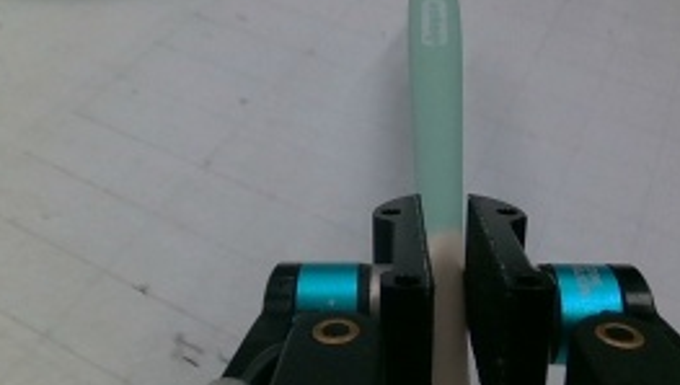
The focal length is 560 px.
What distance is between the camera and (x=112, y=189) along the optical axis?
16.2cm

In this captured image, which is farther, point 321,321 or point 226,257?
point 226,257

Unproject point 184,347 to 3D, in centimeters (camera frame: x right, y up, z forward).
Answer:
(-3.6, -3.6, 13.2)

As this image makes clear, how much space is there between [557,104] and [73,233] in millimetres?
150

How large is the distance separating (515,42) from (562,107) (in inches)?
1.38

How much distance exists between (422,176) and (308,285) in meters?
0.062

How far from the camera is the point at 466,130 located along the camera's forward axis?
17.5cm

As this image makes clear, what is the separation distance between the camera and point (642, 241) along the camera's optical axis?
0.482 feet

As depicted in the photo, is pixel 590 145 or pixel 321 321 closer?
pixel 321 321

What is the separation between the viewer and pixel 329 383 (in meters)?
0.060

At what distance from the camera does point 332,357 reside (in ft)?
0.212

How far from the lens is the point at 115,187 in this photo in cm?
16.3

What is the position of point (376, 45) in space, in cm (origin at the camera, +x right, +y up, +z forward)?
(1.3, 5.2, 20.2)

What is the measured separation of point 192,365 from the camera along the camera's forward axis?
0.129m

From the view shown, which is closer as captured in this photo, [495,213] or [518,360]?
[518,360]

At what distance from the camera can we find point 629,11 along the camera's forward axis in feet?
0.707

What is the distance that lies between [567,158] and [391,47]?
7.4 cm
